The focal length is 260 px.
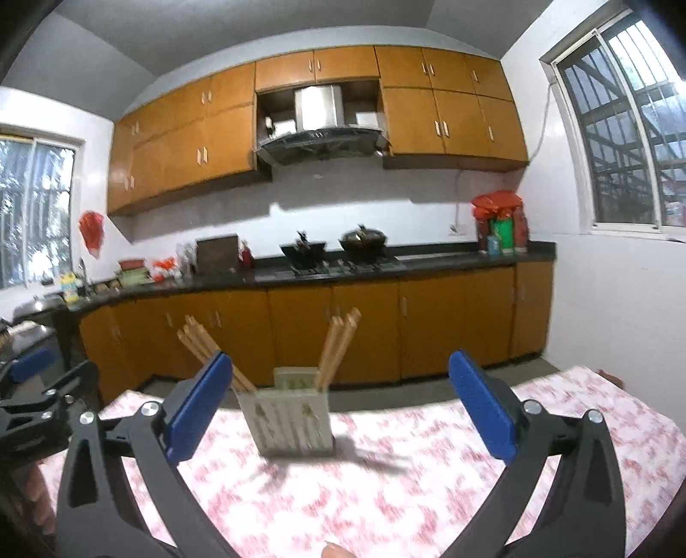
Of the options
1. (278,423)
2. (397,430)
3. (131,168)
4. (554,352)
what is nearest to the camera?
(278,423)

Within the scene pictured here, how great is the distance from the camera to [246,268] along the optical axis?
2.023 meters

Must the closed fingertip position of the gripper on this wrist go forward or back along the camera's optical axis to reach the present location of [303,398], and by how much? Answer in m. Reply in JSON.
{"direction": "forward", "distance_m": 0.208}

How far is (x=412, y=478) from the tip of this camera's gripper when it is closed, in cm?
32.5

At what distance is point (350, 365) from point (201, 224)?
1.702 m

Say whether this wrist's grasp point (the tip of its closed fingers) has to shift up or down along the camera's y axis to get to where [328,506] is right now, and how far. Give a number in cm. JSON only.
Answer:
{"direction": "down", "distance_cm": 27.2}

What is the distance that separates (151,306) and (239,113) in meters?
1.551

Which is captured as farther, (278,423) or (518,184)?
(518,184)

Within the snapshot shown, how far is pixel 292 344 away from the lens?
1559mm

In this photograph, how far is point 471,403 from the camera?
90 millimetres

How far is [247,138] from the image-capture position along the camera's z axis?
1.562m

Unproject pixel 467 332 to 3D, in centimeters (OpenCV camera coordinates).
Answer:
(79.6, 33.4, 151.3)

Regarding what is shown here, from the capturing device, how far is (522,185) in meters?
1.675

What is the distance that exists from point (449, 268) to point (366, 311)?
0.550m

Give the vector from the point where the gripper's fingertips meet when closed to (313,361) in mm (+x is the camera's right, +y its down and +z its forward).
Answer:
(-175, 469, 1447)

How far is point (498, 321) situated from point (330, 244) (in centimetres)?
134.6

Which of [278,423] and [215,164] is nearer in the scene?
[278,423]

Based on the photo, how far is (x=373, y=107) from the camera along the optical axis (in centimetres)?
184.2

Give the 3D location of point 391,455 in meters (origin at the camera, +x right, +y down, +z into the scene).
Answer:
(0.082, 0.286, 0.357)

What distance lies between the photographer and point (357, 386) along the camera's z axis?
1.632 meters

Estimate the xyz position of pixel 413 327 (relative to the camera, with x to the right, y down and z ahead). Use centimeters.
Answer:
(43.4, 28.2, 151.9)

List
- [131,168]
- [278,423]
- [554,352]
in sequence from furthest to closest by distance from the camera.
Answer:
[131,168], [554,352], [278,423]

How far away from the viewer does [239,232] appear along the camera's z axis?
204.1 cm

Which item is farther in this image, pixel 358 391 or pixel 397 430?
pixel 358 391

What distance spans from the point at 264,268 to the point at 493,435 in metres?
2.024

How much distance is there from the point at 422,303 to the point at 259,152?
1.439m

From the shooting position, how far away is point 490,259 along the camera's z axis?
152.9cm
